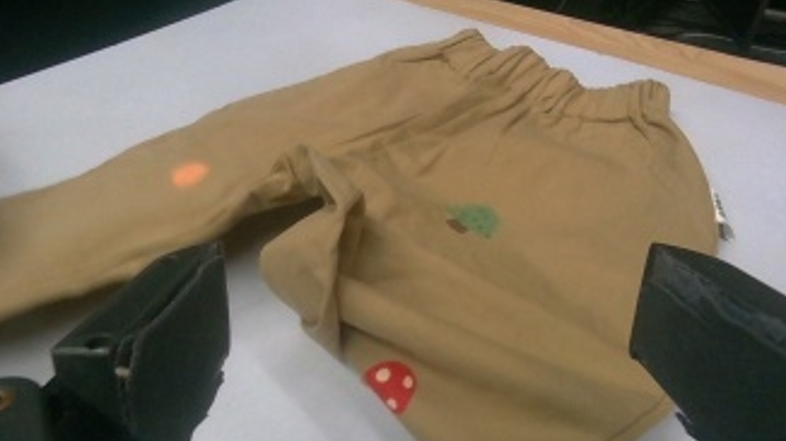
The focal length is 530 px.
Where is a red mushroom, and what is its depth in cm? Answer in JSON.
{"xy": [389, 386], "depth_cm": 19.5}
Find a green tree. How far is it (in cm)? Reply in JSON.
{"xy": [476, 218], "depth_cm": 27.6}
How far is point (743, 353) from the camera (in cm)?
7.0
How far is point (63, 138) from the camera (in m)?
0.409
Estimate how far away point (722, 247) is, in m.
0.259
